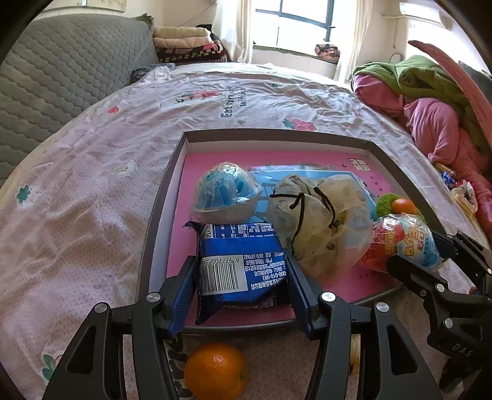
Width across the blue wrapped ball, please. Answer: 0.044 m
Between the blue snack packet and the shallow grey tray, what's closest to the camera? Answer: The blue snack packet
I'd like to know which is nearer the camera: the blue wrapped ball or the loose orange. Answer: The loose orange
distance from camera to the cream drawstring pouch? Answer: 0.120 m
